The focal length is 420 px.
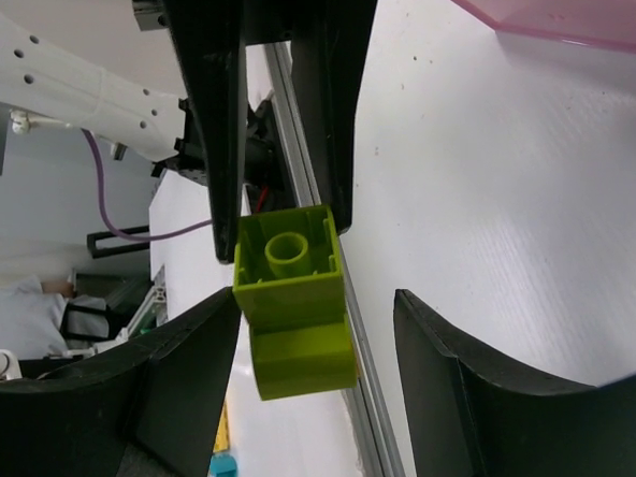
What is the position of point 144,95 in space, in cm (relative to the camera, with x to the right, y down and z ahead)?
(-17.7, -14.6, 43.5)

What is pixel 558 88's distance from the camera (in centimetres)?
27.4

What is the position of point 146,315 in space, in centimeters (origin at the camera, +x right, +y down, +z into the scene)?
(-38.5, 17.3, 95.7)

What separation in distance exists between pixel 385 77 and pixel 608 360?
31.2 cm

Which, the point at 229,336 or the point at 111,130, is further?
the point at 111,130

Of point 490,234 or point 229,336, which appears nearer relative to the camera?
point 229,336

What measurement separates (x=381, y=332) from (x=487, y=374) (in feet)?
1.031

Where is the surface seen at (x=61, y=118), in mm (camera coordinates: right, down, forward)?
(-236, -111, 394)

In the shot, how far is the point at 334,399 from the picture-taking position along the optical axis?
41.5 centimetres

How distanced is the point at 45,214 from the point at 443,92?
2.458 metres

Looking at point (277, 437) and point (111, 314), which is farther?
point (111, 314)

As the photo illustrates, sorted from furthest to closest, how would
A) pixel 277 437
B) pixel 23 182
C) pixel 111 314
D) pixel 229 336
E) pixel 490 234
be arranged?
pixel 111 314 → pixel 23 182 → pixel 277 437 → pixel 490 234 → pixel 229 336

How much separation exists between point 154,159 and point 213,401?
1.334ft

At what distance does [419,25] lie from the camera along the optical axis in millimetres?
387

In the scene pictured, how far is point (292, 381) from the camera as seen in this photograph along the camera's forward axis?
0.135 metres

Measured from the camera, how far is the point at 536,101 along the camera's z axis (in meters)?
0.286

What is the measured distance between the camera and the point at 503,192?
0.299 metres

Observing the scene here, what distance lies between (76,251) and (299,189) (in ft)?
7.804

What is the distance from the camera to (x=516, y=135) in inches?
11.63

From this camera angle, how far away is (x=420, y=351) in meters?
0.101

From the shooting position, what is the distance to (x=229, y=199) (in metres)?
0.128

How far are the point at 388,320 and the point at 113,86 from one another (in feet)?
1.126

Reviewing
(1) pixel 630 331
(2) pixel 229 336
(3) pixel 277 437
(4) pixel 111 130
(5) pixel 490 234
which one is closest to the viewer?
(2) pixel 229 336
